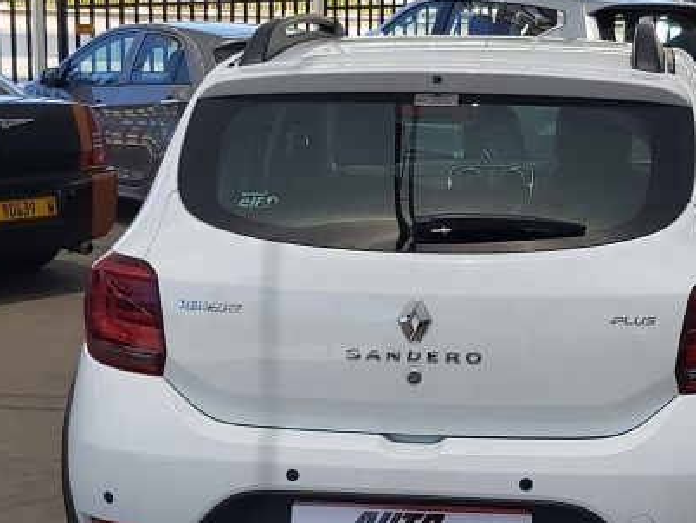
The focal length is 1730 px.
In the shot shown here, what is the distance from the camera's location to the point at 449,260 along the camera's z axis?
401 cm

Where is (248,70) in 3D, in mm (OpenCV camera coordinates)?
(-255, -492, 4476)

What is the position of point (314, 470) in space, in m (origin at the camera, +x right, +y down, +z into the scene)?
(-0.08, 0.48, 3.98)

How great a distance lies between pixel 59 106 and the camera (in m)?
10.2

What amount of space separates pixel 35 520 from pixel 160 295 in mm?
2126

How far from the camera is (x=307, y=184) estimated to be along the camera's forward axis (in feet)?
13.8

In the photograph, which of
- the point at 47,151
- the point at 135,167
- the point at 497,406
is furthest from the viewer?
the point at 135,167

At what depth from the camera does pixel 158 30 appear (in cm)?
1323

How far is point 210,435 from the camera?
13.3ft

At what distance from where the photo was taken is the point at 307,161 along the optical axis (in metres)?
4.22

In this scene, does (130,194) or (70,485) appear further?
(130,194)

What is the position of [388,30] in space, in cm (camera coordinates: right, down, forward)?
(38, -213, 1601)

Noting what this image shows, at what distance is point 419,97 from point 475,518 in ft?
3.40

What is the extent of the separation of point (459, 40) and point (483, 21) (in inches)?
383

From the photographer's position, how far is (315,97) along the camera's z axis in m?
4.28

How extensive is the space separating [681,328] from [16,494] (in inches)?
125

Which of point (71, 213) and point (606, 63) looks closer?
point (606, 63)

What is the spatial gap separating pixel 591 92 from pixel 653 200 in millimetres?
336

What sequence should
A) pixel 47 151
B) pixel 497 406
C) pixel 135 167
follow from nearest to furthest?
pixel 497 406 < pixel 47 151 < pixel 135 167

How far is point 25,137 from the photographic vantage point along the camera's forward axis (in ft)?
32.6

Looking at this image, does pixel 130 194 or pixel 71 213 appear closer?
pixel 71 213

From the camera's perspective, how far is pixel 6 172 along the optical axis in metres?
9.86

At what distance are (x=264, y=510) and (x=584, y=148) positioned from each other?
116 centimetres
